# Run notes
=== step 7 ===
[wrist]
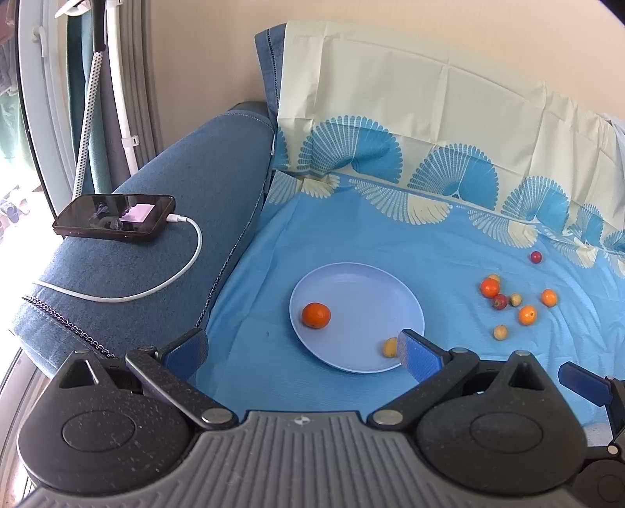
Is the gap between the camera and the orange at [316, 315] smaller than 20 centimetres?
No.
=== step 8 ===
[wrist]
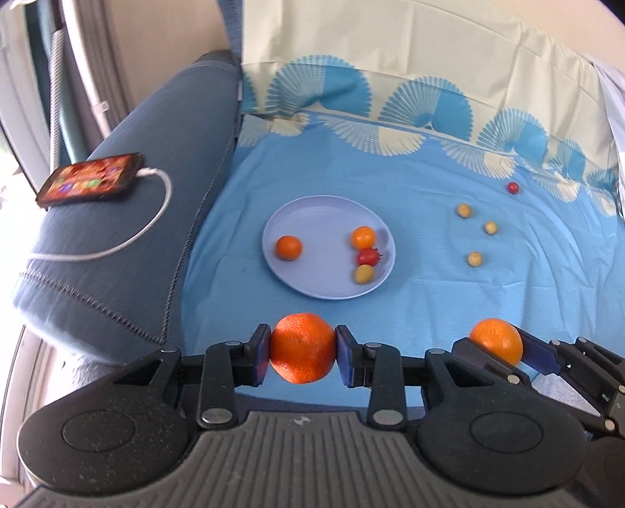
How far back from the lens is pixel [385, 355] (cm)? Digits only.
9.7
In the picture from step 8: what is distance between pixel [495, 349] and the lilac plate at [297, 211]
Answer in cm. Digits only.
37.0
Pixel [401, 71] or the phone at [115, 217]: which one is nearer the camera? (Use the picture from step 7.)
phone at [115, 217]
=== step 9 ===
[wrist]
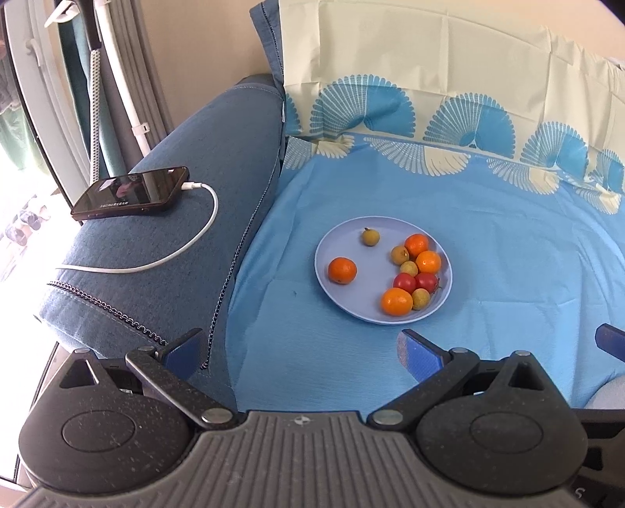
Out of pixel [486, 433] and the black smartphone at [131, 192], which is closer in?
pixel [486, 433]
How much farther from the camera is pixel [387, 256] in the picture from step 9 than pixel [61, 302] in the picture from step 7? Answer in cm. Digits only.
22.4
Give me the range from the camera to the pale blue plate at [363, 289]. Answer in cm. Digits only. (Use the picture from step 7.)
44.2
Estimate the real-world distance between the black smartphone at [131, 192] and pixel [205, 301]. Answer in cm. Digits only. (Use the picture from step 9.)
15.4
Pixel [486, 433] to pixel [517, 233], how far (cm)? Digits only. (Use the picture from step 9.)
53.9
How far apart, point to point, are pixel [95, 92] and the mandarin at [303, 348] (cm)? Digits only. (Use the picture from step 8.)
80.6
